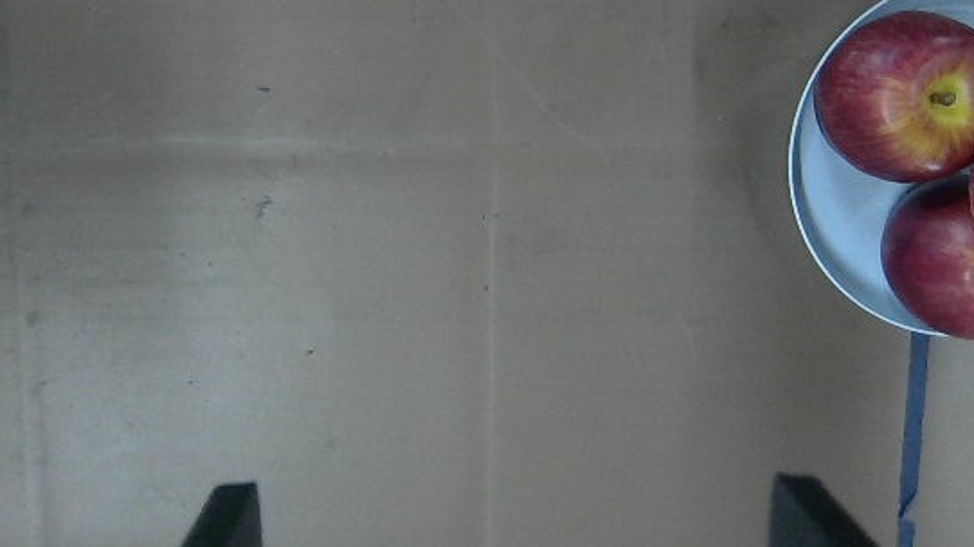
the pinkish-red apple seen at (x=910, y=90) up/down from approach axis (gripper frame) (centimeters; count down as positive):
-8.4
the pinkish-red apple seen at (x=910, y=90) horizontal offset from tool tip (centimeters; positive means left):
-18.7
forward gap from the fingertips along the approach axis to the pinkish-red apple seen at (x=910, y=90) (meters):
0.215
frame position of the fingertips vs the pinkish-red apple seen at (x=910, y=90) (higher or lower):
lower
